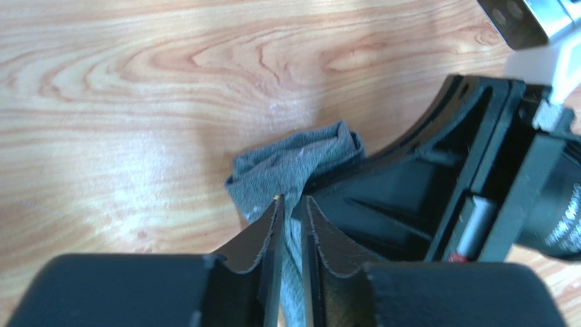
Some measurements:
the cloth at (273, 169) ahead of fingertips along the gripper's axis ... 2.8 centimetres.
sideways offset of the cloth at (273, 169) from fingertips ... 1.2 centimetres to the left.
